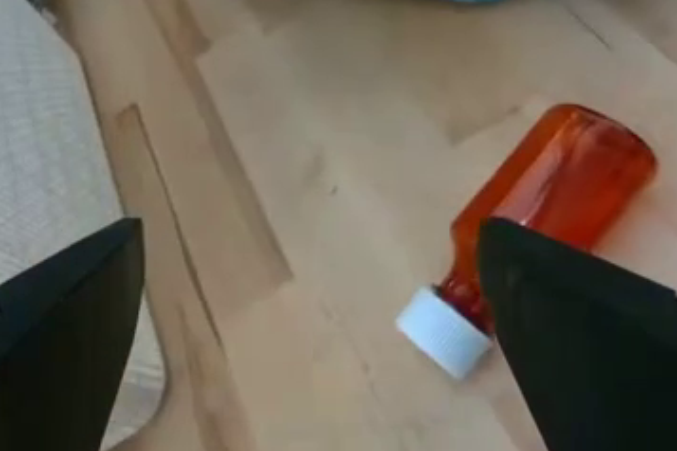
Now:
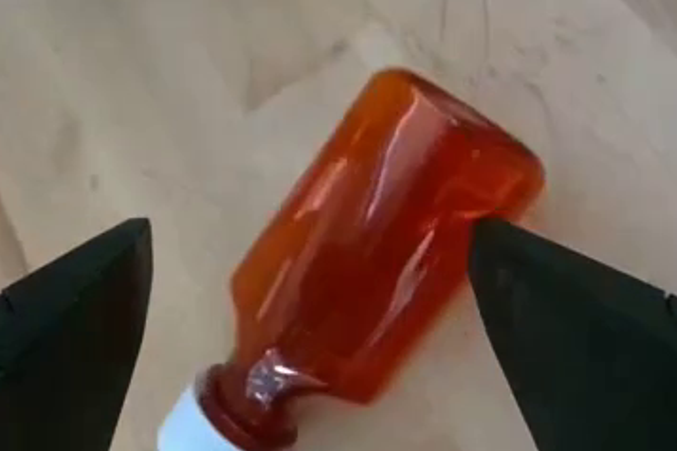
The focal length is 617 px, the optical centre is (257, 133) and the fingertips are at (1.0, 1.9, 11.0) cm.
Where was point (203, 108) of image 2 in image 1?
[418, 144]
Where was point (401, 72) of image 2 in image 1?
[564, 105]
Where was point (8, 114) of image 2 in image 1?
[270, 150]
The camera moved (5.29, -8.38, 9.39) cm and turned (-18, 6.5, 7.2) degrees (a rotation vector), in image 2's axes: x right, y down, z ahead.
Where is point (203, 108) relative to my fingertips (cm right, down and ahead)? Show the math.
In image 1: (418, 144)
Lens distortion: small
Corrected for the turn = (418, 144) rotated by (18, -6.5, -7.2) degrees = (338, -70)
Shift in y = -70 − 108 = -178 px
Pixels from centre = -70 − 133 = -203 px
Depth = (focal length × move down − pixels from centre × move ahead) / shift = (617 × (-8.38) − (-203) × 9.39) / (-178) = (-5170.46 − (-1906.17)) / (-178) = -3264.29 / (-178) = 18.3 cm
Right of the camera = (x − centre x) × depth / focal length = (203 − 257) × 18.3 / 617 = -1.6 cm
Down from the camera = (y − centre y) × depth / focal length = (108 − 133) × 18.3 / 617 = -0.7 cm
Offset = (right, down, depth) − fingertips = (-1.6, -0.7, 18.3) − (1.0, 1.9, 11.0) = (-2.6, -2.6, 7.3) cm
Would closing now pinch that exact spot? no
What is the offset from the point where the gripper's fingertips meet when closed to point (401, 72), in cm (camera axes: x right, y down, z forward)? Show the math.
In image 1: (564, 105)
Lens distortion: small
Corrected for the turn = (564, 105) rotated by (18, -6.5, -7.2) degrees = (481, -128)
Shift in y = -128 − 72 = -200 px
Pixels from centre = -128 − 133 = -261 px
Depth = (focal length × move down − pixels from centre × move ahead) / shift = (617 × (-8.38) − (-261) × 9.39) / (-200) = (-5170.46 − (-2450.79)) / (-200) = -2719.67 / (-200) = 13.6 cm
Right of the camera = (x − centre x) × depth / focal length = (401 − 257) × 13.6 / 617 = 3.2 cm
Down from the camera = (y − centre y) × depth / focal length = (72 − 133) × 13.6 / 617 = -1.3 cm
Offset = (right, down, depth) − fingertips = (3.2, -1.3, 13.6) − (1.0, 1.9, 11.0) = (2.2, -3.2, 2.6) cm
Would closing now pinch that exact spot? no
